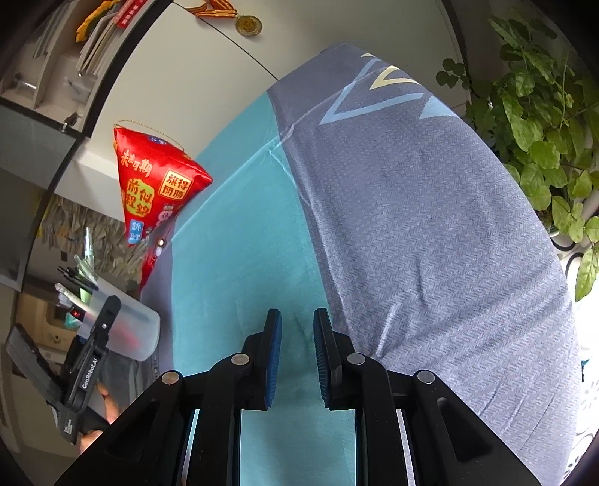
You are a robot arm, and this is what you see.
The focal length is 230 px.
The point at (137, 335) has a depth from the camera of 8 inches.
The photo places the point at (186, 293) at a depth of 11 inches.
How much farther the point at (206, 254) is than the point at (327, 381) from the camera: 8 inches.
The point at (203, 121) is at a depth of 21 inches.
